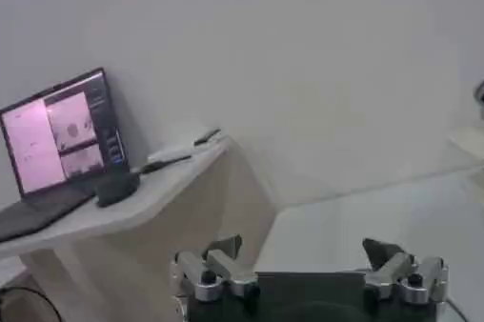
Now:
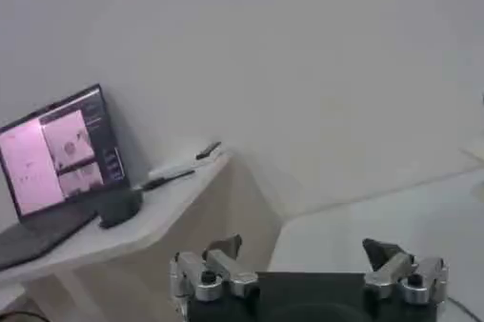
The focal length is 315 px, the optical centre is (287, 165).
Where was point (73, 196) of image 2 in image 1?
[74, 176]
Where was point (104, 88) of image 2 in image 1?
[107, 71]
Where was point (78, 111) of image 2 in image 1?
[82, 94]
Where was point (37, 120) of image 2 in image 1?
[42, 101]
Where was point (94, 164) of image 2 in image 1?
[96, 146]
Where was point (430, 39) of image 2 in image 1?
[431, 34]
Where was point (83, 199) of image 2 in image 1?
[83, 179]
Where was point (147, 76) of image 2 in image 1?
[149, 61]
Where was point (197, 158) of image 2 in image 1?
[195, 144]
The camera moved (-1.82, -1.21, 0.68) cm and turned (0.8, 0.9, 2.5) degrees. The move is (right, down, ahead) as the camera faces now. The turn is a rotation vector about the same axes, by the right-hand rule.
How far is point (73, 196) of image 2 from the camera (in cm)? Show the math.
Same point in image 1: (74, 176)
Lens distortion: small
With the camera's turn undone = (74, 176) rotated by (-0.8, -0.9, -2.5) degrees = (67, 190)
Shift in x = 67 − 73 = -6 px, too small to triangulate
Estimated depth ≈ 75.1 cm
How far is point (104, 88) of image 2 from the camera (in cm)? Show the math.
Same point in image 1: (107, 71)
Lens distortion: small
With the camera's turn undone = (107, 71) rotated by (-0.8, -0.9, -2.5) degrees = (97, 83)
Shift in x = 97 − 104 = -7 px, too small to triangulate
Estimated depth ≈ 72.2 cm
